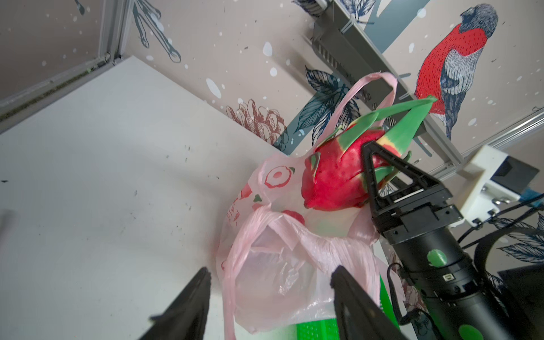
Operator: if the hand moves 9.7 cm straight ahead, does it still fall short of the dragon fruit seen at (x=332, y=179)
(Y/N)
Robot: Y
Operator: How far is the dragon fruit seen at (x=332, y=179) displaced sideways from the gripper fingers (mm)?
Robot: Approximately 78 mm to the right.
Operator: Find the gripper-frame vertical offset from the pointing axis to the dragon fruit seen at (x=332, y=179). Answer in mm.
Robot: It's 31 mm down.
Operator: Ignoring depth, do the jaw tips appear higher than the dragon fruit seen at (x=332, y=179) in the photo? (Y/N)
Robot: N.
